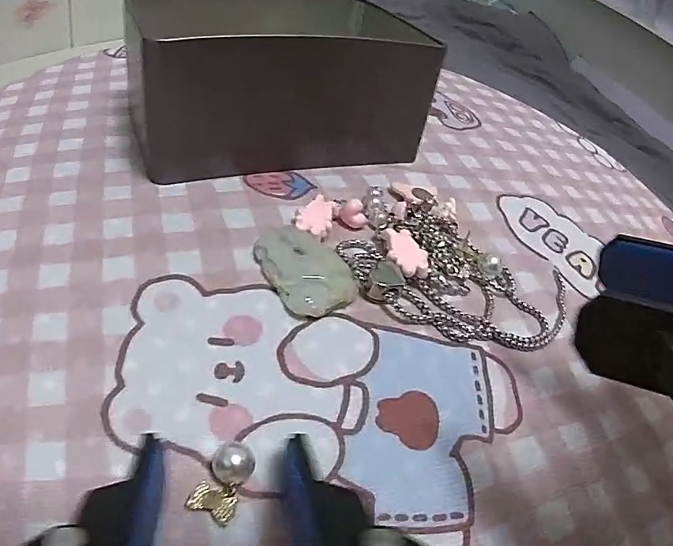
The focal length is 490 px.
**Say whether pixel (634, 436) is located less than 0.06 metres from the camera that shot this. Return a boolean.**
False

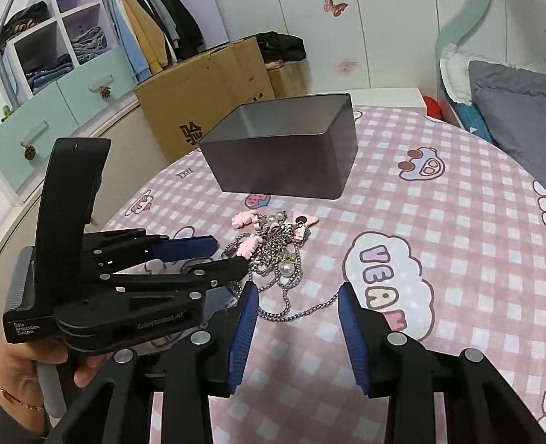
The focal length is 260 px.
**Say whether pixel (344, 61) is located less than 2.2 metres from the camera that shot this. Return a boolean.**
True

